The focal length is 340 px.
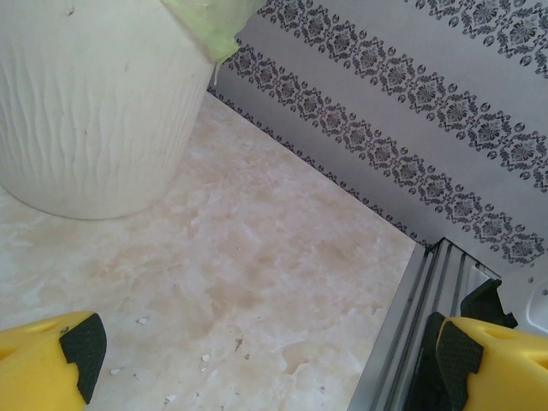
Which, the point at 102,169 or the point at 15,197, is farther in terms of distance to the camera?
the point at 15,197

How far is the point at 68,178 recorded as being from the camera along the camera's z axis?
1.107 feet

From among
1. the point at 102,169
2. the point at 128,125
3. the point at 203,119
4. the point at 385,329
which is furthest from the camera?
the point at 203,119

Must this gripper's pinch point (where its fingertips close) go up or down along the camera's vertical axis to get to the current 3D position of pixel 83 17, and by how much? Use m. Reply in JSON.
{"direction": "up", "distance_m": 0.166}

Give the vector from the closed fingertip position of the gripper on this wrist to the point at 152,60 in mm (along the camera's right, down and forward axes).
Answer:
(-95, -155, 179)

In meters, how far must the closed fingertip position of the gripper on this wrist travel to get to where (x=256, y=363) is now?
0.281

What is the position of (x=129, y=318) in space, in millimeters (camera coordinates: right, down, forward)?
(-136, 109, 329)

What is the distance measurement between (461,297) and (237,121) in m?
0.516

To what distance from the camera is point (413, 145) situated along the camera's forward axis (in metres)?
0.619

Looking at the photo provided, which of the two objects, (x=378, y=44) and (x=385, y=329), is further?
(x=378, y=44)

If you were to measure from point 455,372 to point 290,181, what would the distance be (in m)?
0.522

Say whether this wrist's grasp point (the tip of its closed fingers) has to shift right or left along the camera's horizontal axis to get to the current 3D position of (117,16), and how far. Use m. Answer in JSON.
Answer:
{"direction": "left", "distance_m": 0.107}

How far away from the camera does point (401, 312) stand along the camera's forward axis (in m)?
0.476

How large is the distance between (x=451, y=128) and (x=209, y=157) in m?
0.416

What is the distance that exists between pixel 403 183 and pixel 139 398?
1.865ft

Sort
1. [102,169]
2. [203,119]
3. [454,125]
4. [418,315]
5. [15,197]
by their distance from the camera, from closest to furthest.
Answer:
[102,169], [15,197], [418,315], [454,125], [203,119]

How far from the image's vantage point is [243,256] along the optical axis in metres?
0.439

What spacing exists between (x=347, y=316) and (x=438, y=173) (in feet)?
1.131

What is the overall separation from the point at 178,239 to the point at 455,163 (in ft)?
1.607

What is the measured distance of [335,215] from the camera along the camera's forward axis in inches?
22.82

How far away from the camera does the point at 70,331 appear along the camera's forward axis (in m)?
0.079

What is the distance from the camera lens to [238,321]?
0.371m

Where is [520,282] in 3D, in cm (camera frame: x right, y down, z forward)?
(23.7, 6.9, 31.3)

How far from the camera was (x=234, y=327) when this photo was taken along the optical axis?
36.4 centimetres

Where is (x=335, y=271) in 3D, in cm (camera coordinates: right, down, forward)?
(9.6, 9.0, 48.2)

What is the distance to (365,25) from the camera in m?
0.582

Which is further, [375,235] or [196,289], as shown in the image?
[375,235]
